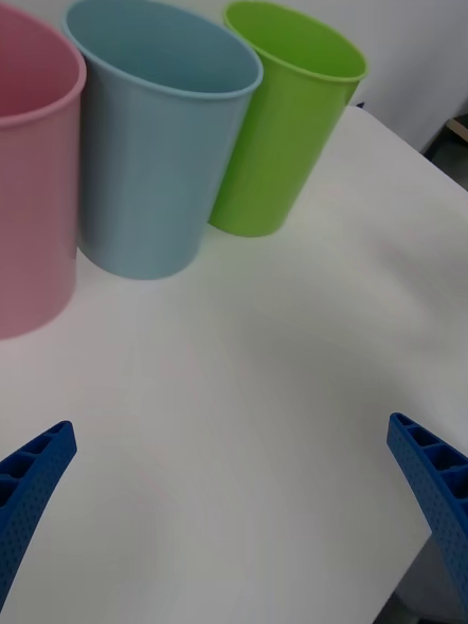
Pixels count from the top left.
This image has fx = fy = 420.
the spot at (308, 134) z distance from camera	443 mm
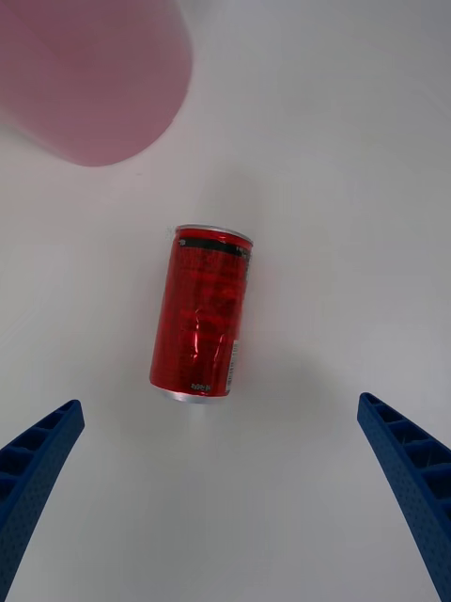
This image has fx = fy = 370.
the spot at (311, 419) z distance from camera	233 mm
